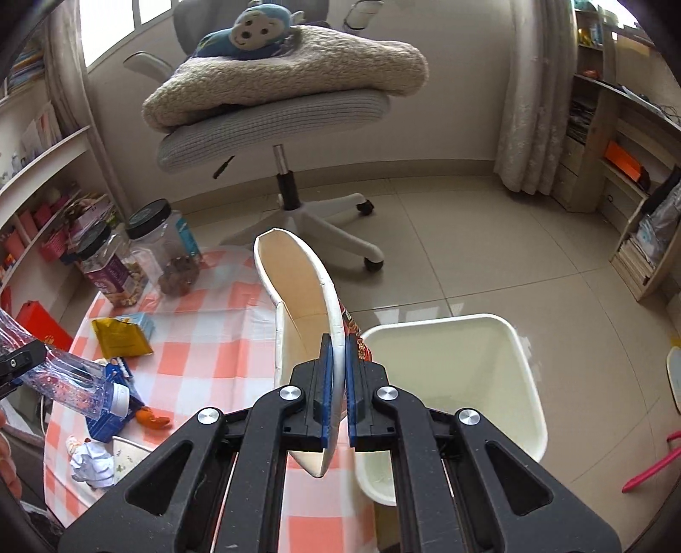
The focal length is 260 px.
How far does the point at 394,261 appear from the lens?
2.623ft

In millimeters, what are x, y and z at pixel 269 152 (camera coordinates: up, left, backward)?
(588, 331, -1092)

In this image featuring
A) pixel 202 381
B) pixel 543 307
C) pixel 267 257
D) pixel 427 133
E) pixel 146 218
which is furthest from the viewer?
pixel 427 133

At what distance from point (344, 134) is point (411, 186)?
390 millimetres

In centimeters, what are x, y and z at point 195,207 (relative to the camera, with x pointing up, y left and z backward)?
(38.0, 77.8, -121.9)

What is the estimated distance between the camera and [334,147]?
1.103m

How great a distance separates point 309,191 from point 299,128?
836 mm

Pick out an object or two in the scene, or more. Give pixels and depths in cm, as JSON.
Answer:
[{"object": "white bin", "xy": [464, 383], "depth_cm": 39.8}, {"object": "office chair", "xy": [277, 119], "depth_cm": 35.5}, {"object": "red instant-noodle bowl", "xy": [298, 306], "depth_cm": 14.7}]

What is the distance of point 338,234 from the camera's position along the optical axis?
735mm

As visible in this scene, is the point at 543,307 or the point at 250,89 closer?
the point at 250,89

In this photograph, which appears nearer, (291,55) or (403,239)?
(291,55)

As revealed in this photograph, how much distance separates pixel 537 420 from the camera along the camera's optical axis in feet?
0.687

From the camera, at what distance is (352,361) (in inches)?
3.85

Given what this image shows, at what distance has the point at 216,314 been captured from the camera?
37.5 cm

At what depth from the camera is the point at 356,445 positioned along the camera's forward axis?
0.066 metres

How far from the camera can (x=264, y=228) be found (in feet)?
2.590

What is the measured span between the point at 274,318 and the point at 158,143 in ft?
3.961

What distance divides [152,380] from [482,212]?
1.166m
